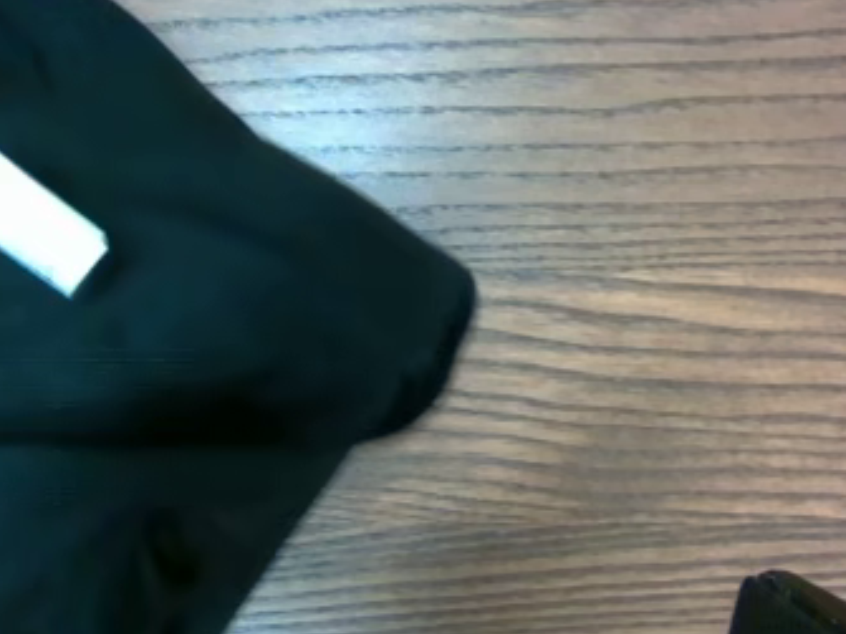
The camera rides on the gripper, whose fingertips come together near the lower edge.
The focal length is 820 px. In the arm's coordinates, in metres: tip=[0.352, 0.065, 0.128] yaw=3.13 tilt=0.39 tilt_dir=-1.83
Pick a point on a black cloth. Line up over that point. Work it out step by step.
Black cloth: pixel (79, 445)
Spot straight below the gripper: (303, 412)
Gap right in the image: about -0.061 m
Gap up in the image: about -0.009 m
Image right, in the arm's axes = (cos(yaw), sin(yaw)) = (cos(3.13), sin(3.13)) = (-1.000, 0.012)
Image up, in the arm's axes = (-sin(yaw), cos(yaw)) = (-0.012, -1.000)
Move = gap right * image right + gap up * image up = -0.061 * (-1.000, 0.012) + (-0.009) * (-0.012, -1.000) = (0.061, 0.008) m
Target = tip + move = (0.352, 0.065) + (0.061, 0.008) = (0.413, 0.073) m
Length of the move = sqrt(0.061^2 + 0.008^2) = 0.062 m
Lined up before the move (within 0.02 m)? 0.062 >= 0.02, so no
